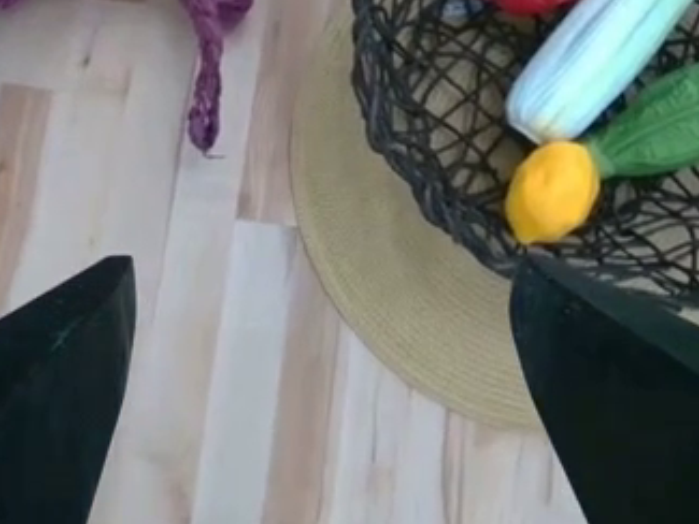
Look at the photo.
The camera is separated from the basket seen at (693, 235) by 17.6 inches.
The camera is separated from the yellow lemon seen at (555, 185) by 16.7 inches.
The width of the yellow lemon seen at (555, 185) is 2.1 inches.
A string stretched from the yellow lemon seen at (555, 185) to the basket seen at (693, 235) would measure 4.2 inches.
